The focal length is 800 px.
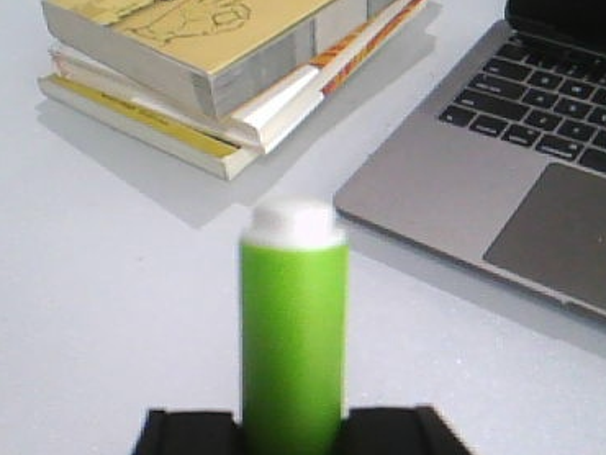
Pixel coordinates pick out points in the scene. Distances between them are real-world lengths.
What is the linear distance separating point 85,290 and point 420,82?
9.63 inches

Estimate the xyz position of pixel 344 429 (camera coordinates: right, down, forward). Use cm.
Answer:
(0.6, 2.8, 10.9)

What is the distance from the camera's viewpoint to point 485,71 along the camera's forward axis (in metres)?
0.499

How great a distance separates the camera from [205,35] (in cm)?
42.9

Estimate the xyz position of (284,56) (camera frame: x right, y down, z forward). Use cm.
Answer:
(-1.0, -9.2, 44.0)

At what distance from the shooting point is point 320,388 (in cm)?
10.5

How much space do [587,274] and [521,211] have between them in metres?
0.048

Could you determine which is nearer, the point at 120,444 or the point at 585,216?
the point at 120,444

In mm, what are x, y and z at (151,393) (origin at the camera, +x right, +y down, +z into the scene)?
(-66, 73, 350)

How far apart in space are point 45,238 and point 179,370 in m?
0.119

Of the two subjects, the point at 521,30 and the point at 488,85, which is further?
the point at 521,30

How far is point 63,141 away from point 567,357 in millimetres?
308

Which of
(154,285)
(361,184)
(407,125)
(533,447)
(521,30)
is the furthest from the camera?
(521,30)

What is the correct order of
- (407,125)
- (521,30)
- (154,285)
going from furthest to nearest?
1. (521,30)
2. (407,125)
3. (154,285)

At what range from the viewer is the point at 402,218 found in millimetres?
410

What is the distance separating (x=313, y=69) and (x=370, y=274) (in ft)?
0.433

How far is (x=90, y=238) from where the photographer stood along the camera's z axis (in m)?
0.422

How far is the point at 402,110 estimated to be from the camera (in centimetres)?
48.8

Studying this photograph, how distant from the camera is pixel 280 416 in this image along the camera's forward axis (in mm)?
105

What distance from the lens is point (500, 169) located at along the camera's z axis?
433 millimetres

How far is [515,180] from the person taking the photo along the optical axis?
426 millimetres

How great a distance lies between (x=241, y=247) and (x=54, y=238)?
1.127ft

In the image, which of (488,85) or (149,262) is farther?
(488,85)
